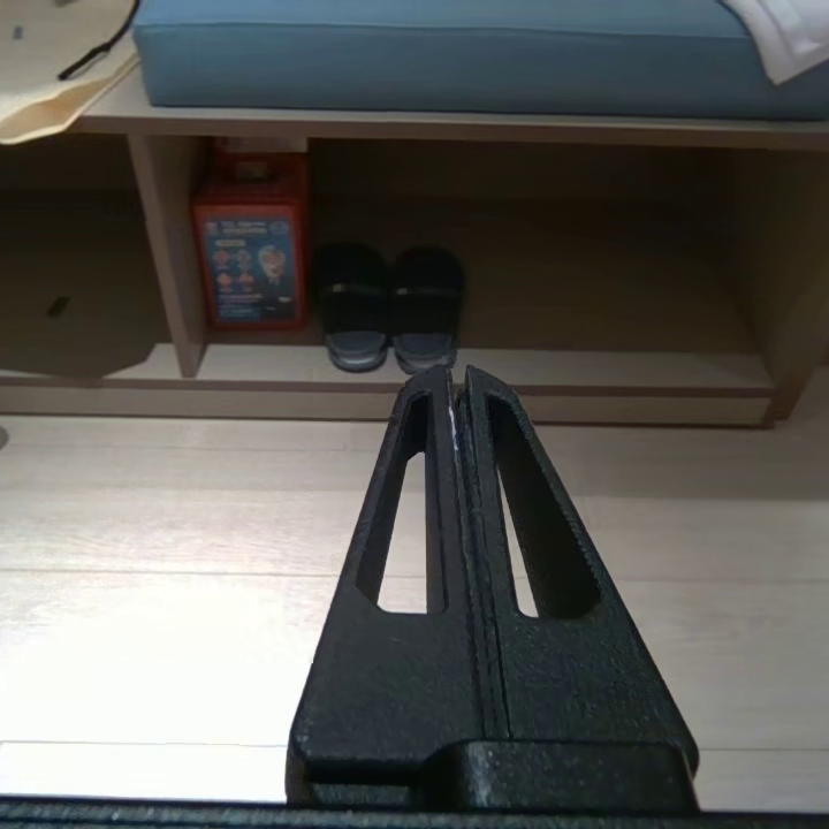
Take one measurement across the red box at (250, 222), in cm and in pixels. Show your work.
Real span ≈ 22.9 cm
Endpoints: (250, 156), (250, 328)
Apparent span = 328 − 156 = 172 px
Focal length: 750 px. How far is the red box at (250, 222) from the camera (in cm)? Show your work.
Depth = focal length × real span ÷ apparent span = 750 × 22.9 ÷ 172 = 99.9 cm
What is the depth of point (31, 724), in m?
0.731
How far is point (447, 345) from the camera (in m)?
1.006
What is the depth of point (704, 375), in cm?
101.3
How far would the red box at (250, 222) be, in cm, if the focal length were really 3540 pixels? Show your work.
Depth = focal length × real span ÷ apparent span = 3540 × 22.9 ÷ 172 = 471.3 cm
